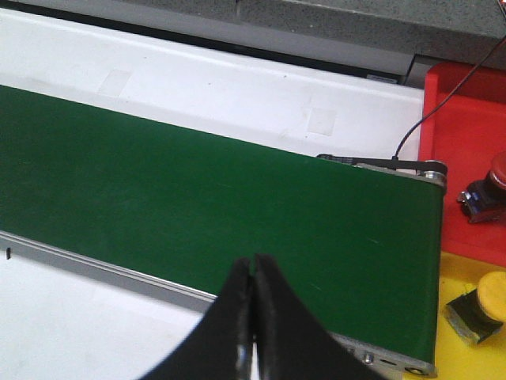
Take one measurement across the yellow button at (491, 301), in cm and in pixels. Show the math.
Physical size ≈ 3.3 cm
Opposite edges: (491, 272), (491, 318)
Apparent size = 318 − 272 = 46 px
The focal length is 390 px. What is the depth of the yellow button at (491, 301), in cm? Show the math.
Distance = focal length × physical size / apparent size = 390 × 3.3 / 46 = 28.0 cm
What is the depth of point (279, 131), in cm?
46.7
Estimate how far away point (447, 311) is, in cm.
34.1
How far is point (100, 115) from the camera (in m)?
0.398
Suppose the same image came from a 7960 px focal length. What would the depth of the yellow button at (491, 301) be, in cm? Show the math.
Distance = focal length × physical size / apparent size = 7960 × 3.3 / 46 = 571.0 cm
